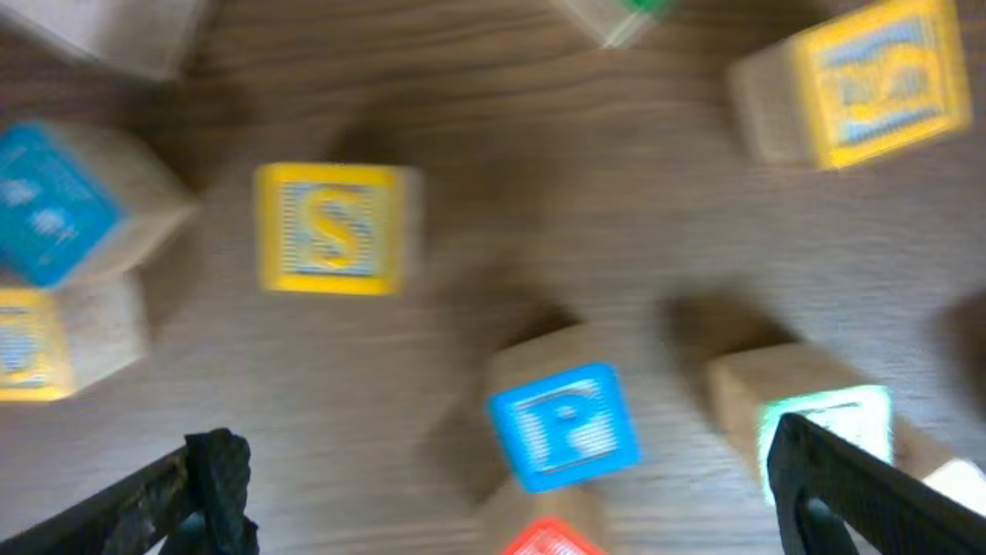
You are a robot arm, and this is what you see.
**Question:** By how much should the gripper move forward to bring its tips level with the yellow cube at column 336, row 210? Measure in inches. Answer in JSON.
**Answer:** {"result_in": 1.8}

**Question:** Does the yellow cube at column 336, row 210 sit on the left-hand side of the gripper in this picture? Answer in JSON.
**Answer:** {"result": true}

